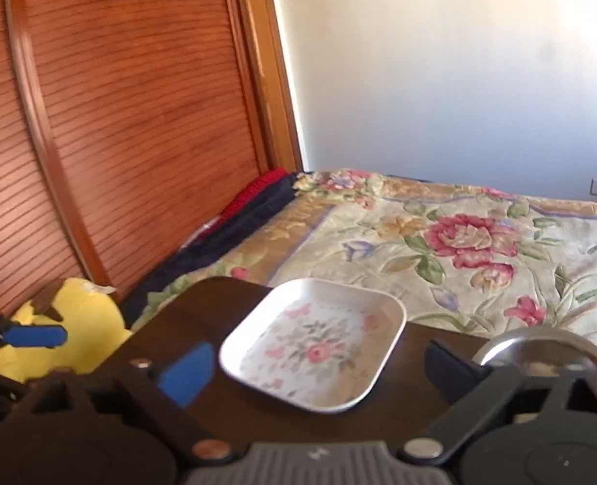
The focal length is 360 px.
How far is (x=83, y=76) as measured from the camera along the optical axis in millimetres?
660

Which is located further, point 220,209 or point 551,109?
point 551,109

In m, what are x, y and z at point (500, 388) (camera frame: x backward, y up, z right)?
(-0.070, -0.034, 0.047)

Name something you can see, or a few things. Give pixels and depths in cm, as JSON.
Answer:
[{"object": "yellow plush toy", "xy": [74, 325], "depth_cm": 58.0}]

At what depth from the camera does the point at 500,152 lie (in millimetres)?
1604

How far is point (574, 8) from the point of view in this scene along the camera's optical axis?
1018 millimetres

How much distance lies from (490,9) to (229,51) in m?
1.252

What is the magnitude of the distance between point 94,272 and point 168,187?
305mm

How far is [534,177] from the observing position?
1.558 m

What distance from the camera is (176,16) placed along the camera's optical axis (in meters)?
0.823

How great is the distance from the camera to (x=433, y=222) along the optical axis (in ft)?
3.288

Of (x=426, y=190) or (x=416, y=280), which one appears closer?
(x=416, y=280)

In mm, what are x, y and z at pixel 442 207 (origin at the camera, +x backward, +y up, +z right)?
(-1063, 113, 445)

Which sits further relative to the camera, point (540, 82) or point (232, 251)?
point (540, 82)

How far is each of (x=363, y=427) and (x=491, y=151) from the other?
1786 millimetres

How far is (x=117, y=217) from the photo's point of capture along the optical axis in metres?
0.814

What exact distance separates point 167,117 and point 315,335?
785mm

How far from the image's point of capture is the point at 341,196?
1.198 meters
